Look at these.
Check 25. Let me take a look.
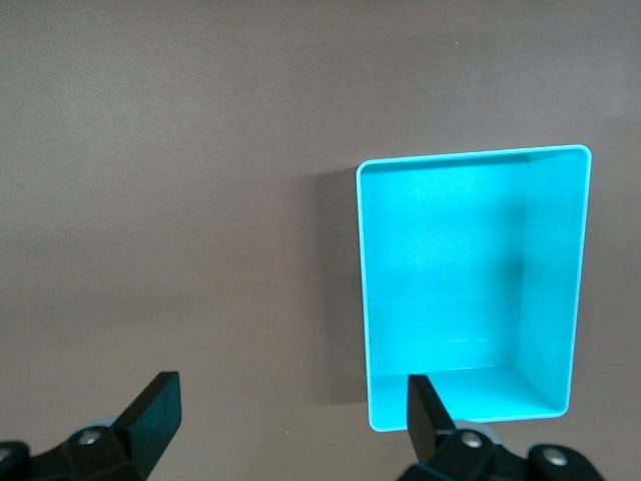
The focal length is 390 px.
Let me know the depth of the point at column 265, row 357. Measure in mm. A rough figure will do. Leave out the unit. 542
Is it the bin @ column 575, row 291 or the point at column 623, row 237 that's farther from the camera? point at column 623, row 237
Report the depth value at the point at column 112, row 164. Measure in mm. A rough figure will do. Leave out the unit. 480
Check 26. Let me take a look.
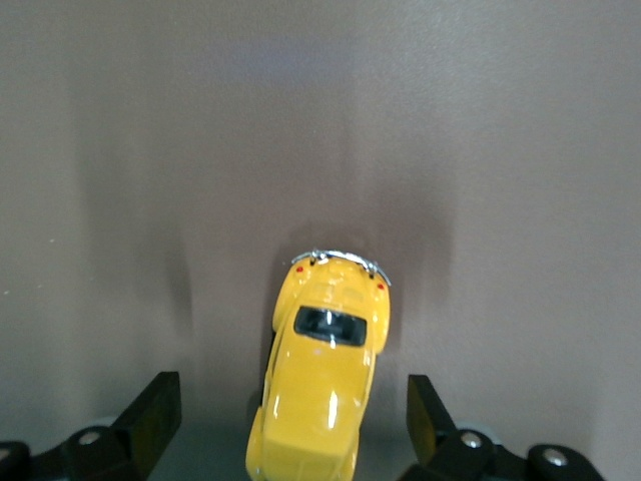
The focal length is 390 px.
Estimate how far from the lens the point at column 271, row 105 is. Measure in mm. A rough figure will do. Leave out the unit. 159
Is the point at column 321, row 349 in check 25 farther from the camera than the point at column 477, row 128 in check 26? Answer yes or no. yes
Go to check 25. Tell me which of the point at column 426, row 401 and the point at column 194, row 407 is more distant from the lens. point at column 194, row 407
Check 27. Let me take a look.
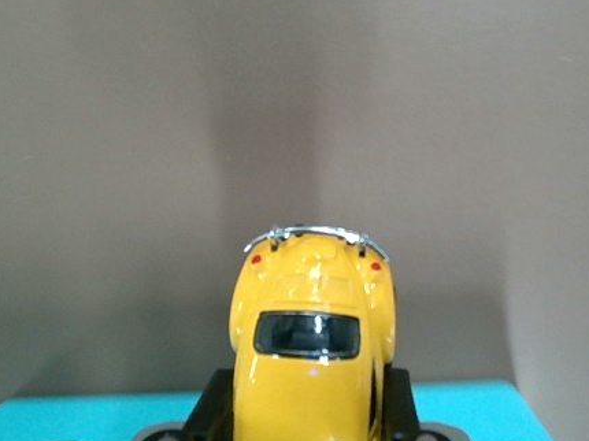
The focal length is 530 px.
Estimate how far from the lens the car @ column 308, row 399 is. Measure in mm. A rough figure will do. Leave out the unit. 129
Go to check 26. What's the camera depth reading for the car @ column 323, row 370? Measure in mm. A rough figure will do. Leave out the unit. 137
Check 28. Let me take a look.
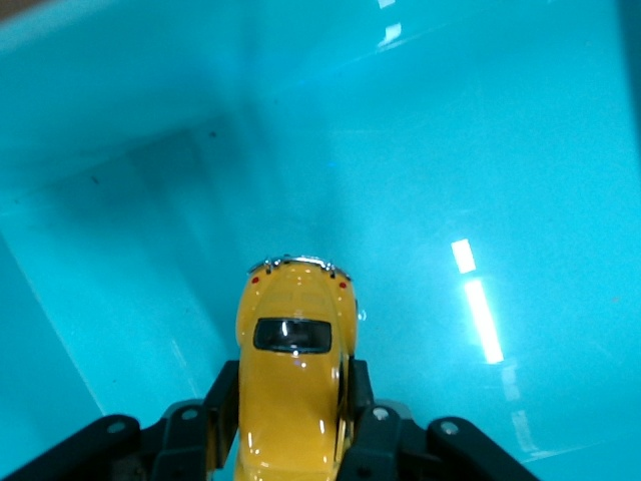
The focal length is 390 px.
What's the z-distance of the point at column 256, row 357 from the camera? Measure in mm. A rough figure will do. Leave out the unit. 131
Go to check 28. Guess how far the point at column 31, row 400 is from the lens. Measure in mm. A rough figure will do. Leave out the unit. 170
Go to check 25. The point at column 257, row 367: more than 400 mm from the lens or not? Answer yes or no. yes
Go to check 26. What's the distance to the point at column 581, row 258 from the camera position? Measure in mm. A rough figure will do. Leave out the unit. 162
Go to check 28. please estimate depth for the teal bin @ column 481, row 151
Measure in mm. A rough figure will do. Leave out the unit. 169
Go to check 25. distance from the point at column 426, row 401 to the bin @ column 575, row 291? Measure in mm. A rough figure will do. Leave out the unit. 396
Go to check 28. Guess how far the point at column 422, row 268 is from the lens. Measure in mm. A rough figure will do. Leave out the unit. 183
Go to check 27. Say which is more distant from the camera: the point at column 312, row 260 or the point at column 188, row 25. point at column 188, row 25
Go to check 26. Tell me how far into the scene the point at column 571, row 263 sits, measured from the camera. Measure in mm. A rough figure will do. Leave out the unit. 163
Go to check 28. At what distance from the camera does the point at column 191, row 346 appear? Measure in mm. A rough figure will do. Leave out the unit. 196
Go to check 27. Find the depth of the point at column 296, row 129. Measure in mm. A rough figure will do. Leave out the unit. 275
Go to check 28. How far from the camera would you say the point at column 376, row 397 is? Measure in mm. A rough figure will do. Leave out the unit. 200
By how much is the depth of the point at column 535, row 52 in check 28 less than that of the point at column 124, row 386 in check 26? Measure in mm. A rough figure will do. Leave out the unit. 25
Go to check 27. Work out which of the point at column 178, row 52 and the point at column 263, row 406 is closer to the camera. point at column 263, row 406
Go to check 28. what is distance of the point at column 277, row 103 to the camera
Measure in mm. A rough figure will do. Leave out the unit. 169
